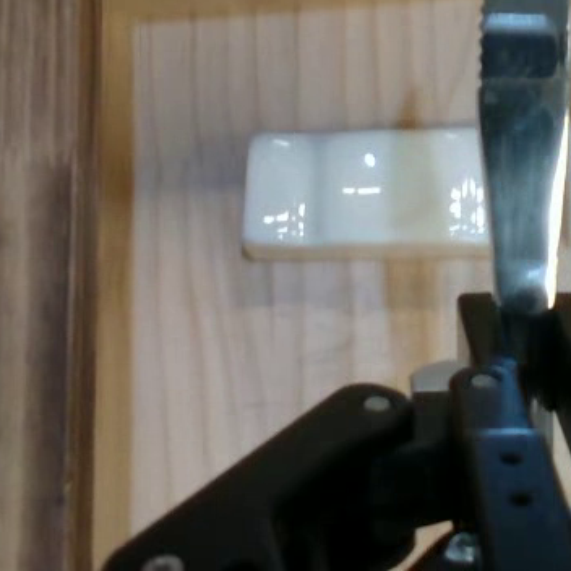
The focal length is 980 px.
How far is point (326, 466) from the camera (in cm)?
12.0
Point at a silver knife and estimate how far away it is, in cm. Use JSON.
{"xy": [524, 88], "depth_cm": 16.2}
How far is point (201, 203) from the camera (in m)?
0.35
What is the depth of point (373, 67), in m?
0.36
